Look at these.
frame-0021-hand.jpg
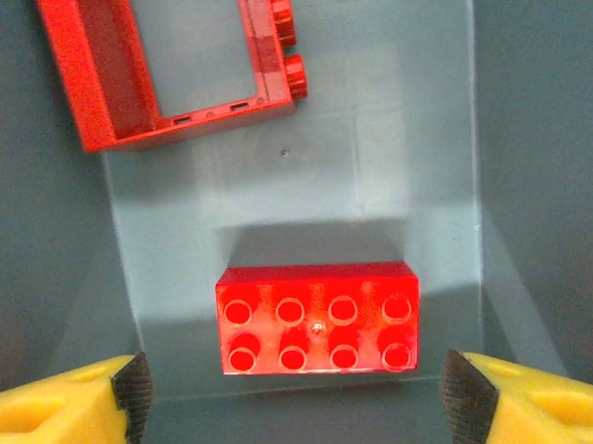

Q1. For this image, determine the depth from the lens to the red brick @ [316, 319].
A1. 12.0 cm

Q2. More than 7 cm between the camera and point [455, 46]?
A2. Yes

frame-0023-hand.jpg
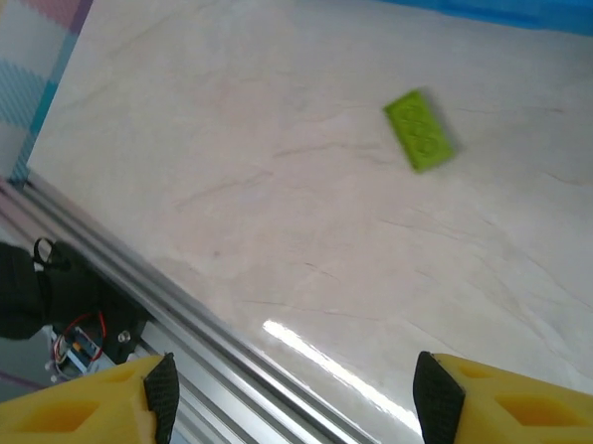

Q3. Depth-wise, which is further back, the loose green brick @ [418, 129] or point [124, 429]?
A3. The loose green brick @ [418, 129]

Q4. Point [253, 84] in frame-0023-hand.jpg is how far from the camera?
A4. 40.9 cm

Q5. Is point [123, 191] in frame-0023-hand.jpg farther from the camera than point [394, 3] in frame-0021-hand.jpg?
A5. Yes

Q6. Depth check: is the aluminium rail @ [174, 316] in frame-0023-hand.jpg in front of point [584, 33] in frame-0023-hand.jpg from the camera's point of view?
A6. No

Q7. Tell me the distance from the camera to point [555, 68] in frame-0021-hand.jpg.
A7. 8.9 cm

